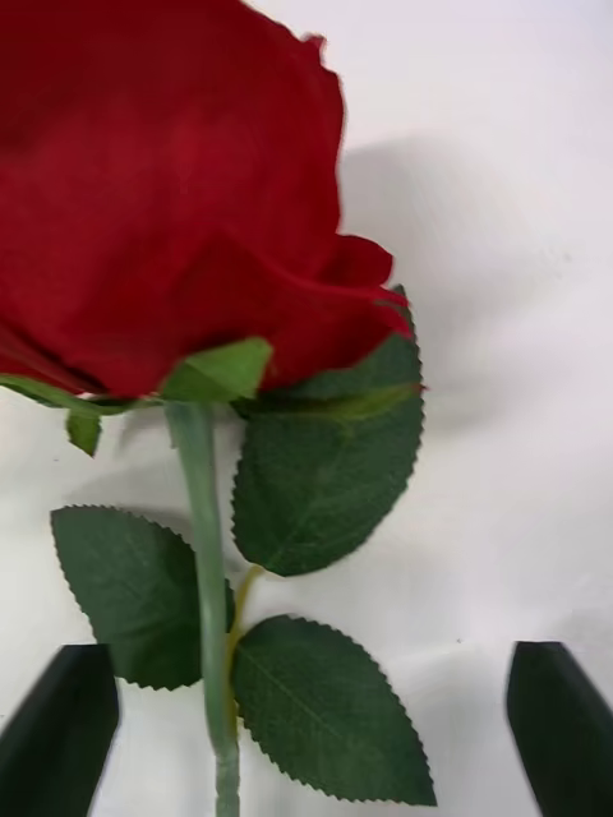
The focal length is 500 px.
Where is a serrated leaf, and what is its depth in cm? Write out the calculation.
Location: (316, 705)
Endpoints: (273, 760), (390, 687)
Apparent size = √((390 − 273)² + (760 − 687)²) = 138 px
Physical size ≈ 3.2 cm
Depth = focal length × physical size / apparent size = 500 × 3.2 / 138 = 11.6 cm
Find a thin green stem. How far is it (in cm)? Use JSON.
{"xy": [192, 429], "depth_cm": 9.7}
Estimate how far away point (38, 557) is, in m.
0.136
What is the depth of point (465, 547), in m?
0.120
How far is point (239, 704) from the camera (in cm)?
12.0
